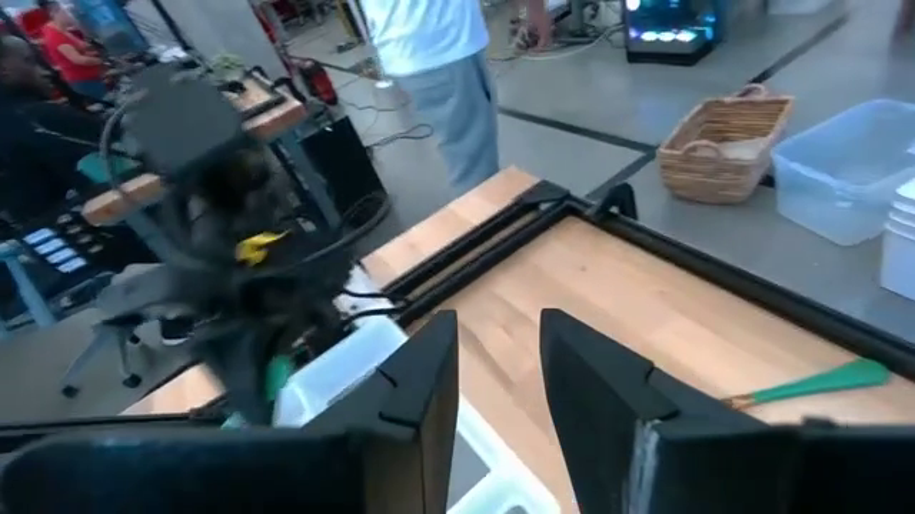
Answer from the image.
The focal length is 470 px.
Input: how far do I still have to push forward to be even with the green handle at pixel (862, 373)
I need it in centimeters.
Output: approximately 21.7 cm
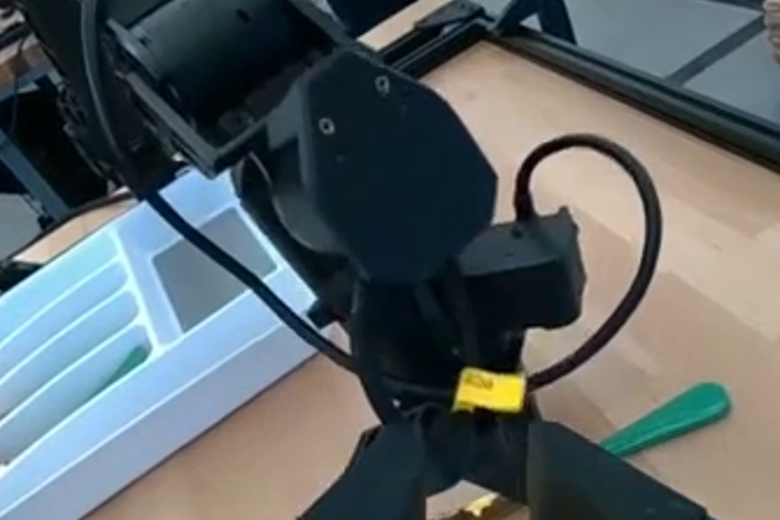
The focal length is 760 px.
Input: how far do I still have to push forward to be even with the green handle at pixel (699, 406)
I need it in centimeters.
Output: approximately 25.1 cm
